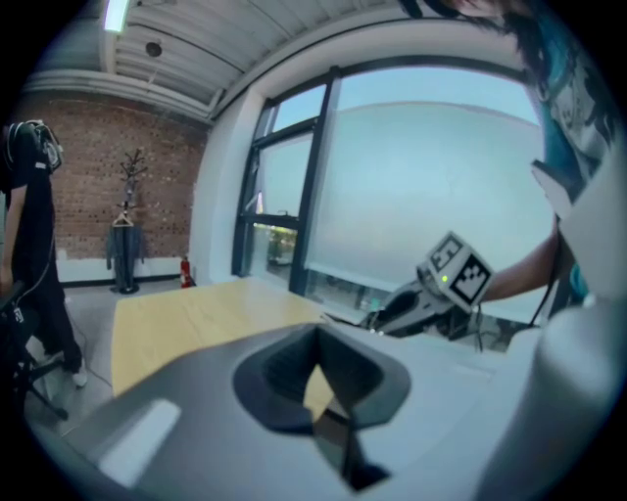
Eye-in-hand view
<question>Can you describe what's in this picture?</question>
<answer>A fisheye view from a gripper shows a room with a wooden tabletop, large windows, a brick wall, and people on both sides, one with an arm near a second gripper bearing a black-and-white marker cube.</answer>
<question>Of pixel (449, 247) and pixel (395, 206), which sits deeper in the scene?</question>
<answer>Probably pixel (395, 206).</answer>
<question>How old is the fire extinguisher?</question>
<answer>The photo can't tell me that.</answer>
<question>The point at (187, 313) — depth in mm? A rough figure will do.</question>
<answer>345 mm from the camera.</answer>
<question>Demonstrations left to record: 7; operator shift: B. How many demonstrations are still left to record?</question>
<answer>7 demonstrations</answer>
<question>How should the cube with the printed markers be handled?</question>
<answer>Gently, without covering or scratching the patterns.</answer>
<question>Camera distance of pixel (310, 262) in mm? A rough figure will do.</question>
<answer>1074 mm or so.</answer>
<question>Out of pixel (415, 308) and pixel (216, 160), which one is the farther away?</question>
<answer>Pixel (216, 160) is further away.</answer>
